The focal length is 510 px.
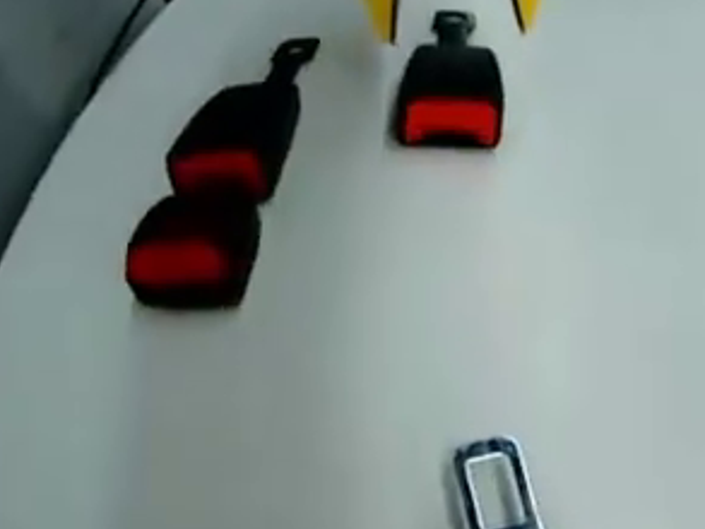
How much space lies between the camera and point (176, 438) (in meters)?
0.174

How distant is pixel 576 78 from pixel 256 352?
24.3 centimetres

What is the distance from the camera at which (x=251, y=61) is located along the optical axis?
12.54 inches

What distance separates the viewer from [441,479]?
0.153 m

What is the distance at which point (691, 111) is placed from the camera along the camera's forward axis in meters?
0.261

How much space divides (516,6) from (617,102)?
9.4cm

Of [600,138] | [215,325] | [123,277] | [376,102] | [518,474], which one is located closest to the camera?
[518,474]

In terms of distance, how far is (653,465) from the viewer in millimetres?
144

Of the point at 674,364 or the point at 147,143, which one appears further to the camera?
the point at 147,143

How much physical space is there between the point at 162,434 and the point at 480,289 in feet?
0.441

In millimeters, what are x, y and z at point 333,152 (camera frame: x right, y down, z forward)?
(-11, -56, 251)

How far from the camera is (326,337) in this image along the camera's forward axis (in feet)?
0.624

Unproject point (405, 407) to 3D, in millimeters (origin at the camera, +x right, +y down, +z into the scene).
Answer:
(18, 49, 170)

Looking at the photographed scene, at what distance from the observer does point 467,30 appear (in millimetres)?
309

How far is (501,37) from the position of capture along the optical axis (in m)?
0.313

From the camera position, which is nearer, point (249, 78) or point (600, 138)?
point (600, 138)

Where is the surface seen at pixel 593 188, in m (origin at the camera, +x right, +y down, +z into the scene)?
(0.112, -0.040, 0.223)

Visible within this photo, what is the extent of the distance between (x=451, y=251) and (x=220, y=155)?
0.349 feet

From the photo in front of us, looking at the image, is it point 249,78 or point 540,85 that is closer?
point 540,85

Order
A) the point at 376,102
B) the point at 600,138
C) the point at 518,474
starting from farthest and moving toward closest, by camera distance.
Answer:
1. the point at 376,102
2. the point at 600,138
3. the point at 518,474

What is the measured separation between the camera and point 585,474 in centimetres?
14.7

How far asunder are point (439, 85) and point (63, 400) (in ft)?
0.712

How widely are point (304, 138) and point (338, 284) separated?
0.314 feet
